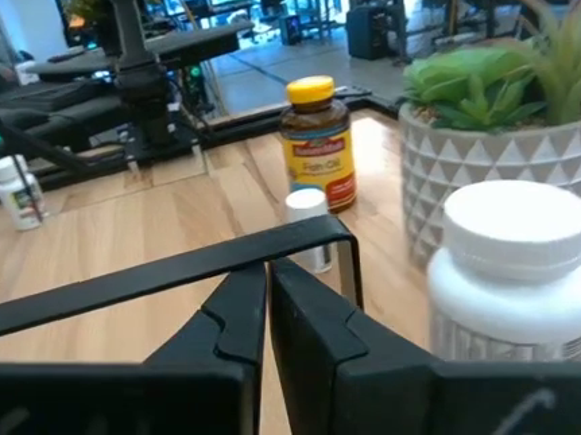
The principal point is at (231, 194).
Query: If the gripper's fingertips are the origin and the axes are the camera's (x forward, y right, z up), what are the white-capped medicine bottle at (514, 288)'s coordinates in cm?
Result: 5.8, 10.0, -1.7
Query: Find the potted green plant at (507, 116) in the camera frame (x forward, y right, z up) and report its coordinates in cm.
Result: 27.2, 17.5, 5.1
